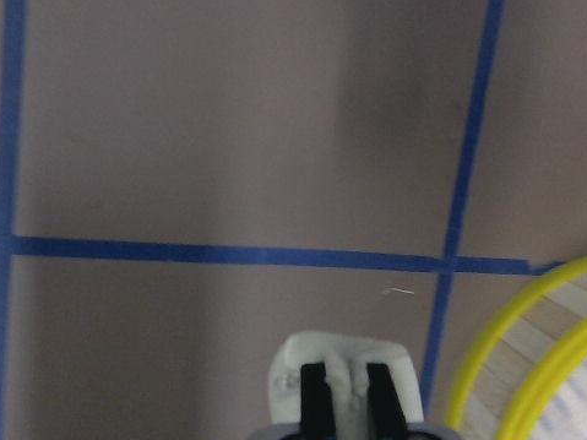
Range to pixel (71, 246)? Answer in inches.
11.4 in.
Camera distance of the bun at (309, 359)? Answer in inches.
6.3 in.
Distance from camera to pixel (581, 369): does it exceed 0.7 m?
No.
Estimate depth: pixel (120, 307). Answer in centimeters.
30.1 cm.
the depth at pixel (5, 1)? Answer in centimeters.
25.8 cm.
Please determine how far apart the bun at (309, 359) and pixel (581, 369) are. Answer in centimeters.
25.4 cm.
